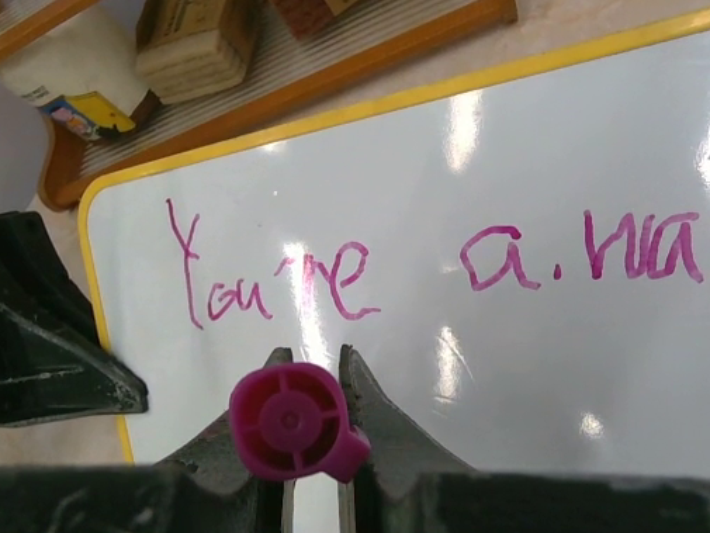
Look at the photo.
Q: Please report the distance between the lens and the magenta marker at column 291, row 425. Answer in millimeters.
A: I'd estimate 76 mm.
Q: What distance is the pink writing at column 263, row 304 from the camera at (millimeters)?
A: The depth is 224 mm.
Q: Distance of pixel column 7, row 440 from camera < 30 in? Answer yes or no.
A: yes
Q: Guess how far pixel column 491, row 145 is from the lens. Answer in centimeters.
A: Its depth is about 17.7 cm.
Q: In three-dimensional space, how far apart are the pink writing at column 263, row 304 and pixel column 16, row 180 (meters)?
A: About 0.580 m.
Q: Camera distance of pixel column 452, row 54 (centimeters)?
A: It's about 44.7 cm away.
